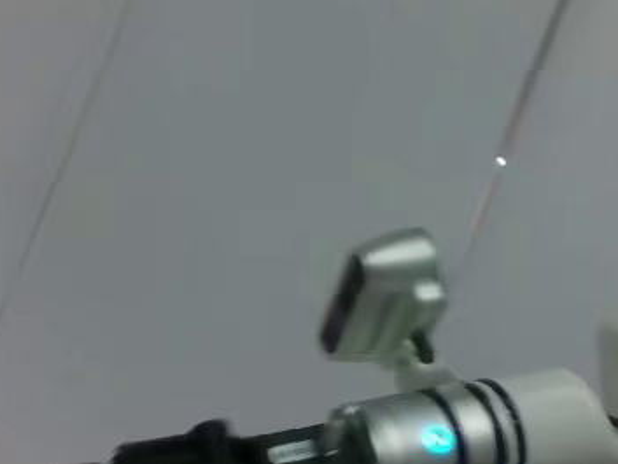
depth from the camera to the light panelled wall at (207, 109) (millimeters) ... 920
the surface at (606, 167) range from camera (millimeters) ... 836
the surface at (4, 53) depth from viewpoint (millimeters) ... 976
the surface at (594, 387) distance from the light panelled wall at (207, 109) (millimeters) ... 388
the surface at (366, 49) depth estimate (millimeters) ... 894
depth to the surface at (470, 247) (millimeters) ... 851
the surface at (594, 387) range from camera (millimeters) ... 813
